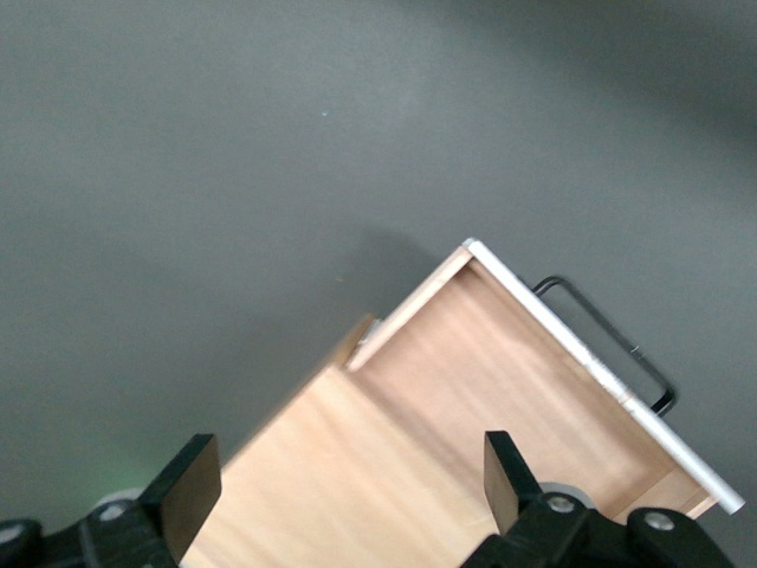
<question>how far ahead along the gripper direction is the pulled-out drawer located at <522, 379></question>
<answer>29.1 centimetres</answer>
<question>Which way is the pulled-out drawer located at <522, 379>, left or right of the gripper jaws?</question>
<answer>right</answer>
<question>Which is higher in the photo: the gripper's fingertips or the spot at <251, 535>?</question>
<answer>the gripper's fingertips</answer>
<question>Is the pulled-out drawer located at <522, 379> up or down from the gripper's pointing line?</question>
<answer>down</answer>
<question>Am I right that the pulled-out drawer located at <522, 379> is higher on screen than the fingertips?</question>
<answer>yes</answer>
